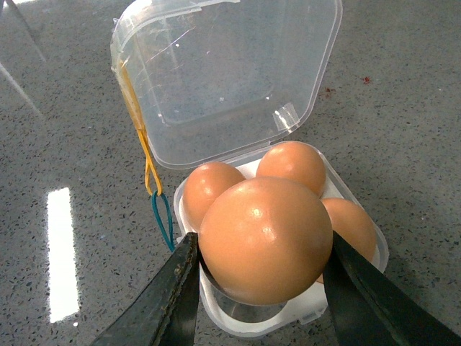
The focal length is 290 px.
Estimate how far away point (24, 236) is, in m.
0.21
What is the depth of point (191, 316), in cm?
8.6
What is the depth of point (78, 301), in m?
0.18
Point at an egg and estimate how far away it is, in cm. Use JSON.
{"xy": [266, 233], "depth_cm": 7.9}
